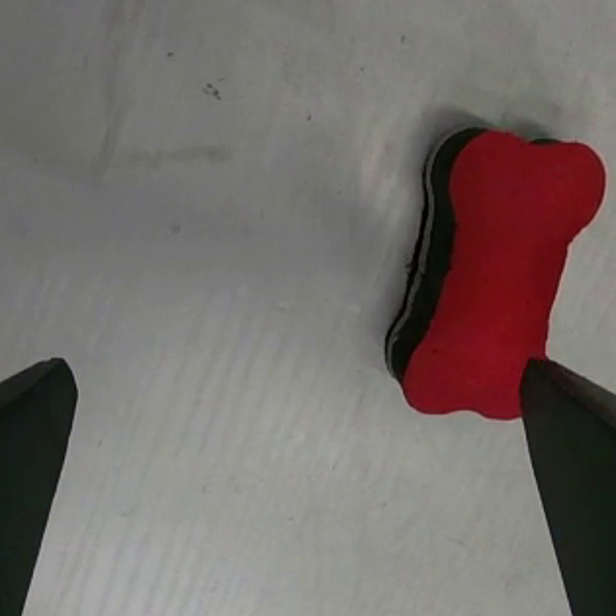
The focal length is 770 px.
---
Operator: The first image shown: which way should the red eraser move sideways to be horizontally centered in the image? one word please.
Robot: Left.
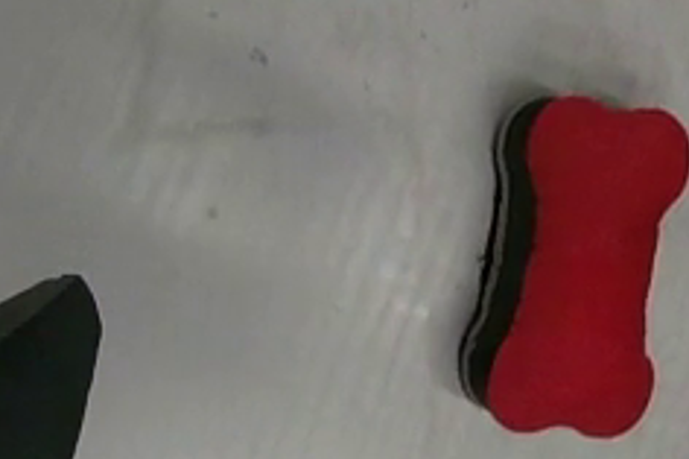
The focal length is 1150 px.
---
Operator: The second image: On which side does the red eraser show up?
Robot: Right.
